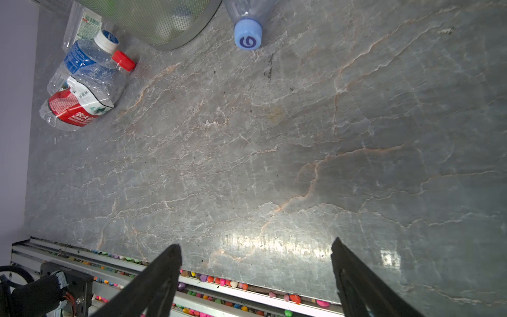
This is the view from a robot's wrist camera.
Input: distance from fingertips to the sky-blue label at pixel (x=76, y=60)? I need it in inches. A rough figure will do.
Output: My estimate: 17 in.
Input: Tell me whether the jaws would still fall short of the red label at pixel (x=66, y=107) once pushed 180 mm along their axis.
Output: Yes
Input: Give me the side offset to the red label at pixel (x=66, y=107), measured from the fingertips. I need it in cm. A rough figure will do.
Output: Around 32 cm left.
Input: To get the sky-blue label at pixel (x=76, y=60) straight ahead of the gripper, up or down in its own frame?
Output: Move up.
